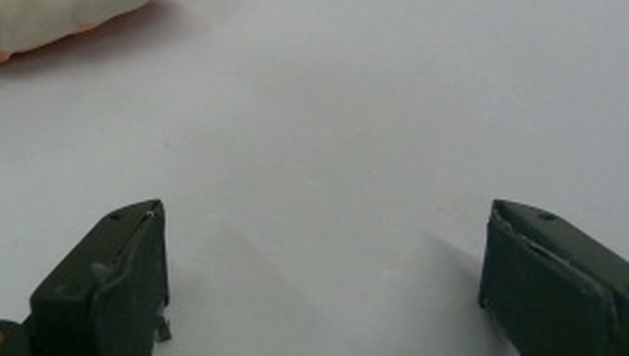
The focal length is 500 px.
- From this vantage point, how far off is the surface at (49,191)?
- 12 cm
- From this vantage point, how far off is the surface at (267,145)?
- 13 cm
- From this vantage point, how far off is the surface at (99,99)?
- 14 cm
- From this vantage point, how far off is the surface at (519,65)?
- 15 cm
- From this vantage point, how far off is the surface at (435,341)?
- 11 cm
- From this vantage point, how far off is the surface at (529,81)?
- 15 cm
